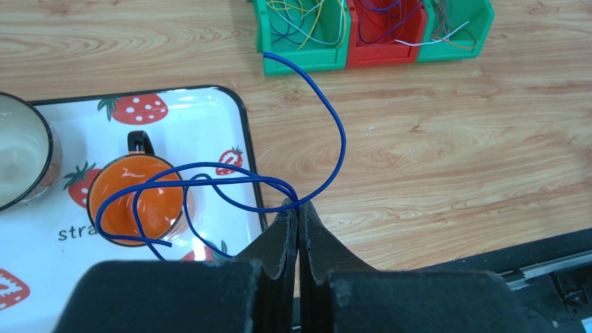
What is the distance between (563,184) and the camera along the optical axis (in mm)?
504

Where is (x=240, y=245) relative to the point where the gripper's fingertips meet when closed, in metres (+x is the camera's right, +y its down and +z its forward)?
(-0.074, 0.076, 0.223)

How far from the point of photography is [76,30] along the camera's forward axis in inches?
15.76

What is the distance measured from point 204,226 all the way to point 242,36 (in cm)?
28.4

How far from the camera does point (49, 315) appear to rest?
31.8 centimetres

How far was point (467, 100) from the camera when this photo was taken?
1.659 feet

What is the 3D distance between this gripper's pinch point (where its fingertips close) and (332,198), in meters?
0.272

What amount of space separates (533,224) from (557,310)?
125 millimetres

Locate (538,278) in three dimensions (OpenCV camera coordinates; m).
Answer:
(0.359, 0.165, 0.448)

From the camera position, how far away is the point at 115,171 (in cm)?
29.0

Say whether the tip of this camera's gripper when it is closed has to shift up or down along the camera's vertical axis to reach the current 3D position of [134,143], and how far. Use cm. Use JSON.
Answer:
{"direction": "up", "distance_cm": 4.5}

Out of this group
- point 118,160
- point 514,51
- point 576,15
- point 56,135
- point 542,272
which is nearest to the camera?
point 118,160

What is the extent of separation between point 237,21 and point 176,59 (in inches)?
4.38

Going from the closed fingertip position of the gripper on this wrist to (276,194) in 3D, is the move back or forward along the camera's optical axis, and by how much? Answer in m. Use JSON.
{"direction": "forward", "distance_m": 0.252}

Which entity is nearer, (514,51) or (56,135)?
(56,135)

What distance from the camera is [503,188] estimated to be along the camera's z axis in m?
0.477

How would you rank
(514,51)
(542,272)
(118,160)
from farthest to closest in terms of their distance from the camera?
(514,51) → (542,272) → (118,160)

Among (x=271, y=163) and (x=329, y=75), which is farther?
(x=329, y=75)

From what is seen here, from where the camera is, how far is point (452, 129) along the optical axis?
0.485 meters

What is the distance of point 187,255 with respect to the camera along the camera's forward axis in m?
0.359

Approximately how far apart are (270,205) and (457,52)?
384 millimetres

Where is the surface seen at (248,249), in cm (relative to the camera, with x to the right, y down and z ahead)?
(-1.5, 2.3, 8.6)

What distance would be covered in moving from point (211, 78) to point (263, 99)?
3.08 inches

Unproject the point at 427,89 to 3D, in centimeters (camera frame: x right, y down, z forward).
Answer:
(21.1, -13.2, 49.5)

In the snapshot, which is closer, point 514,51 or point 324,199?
point 324,199

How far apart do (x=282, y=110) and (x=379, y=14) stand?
25.2cm

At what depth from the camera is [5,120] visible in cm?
31.5
